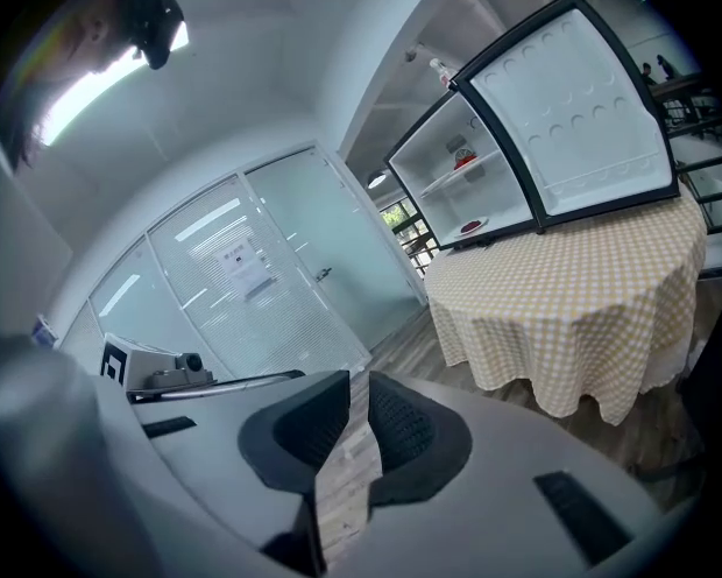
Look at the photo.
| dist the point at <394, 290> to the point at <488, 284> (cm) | 166.1 |
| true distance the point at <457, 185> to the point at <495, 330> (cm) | 67.0 |
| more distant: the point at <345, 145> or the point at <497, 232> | point at <345, 145> |
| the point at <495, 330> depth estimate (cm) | 30.5 |
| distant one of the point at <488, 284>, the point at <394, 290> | point at <394, 290> |
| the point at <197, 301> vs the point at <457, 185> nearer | point at <457, 185> |
